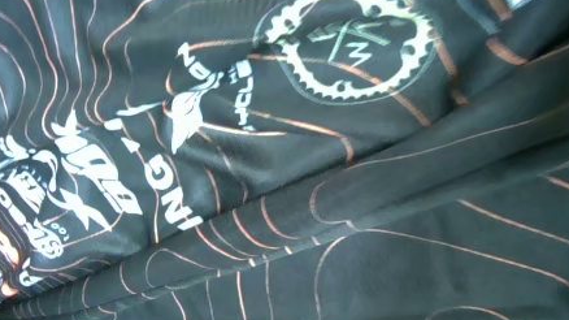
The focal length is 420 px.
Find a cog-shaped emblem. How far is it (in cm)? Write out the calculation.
Location: (387, 13)
Edge pixels: (294, 3), (408, 82)
Size in pixels = √((408 − 294)² + (82 − 3)²) = 139 px
Physical size ≈ 3.6 cm
Depth = focal length × physical size / size in pixels = 420 × 3.6 / 139 = 10.9 cm
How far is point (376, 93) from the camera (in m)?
0.111
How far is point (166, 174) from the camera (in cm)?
15.4
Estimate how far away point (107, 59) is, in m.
0.143
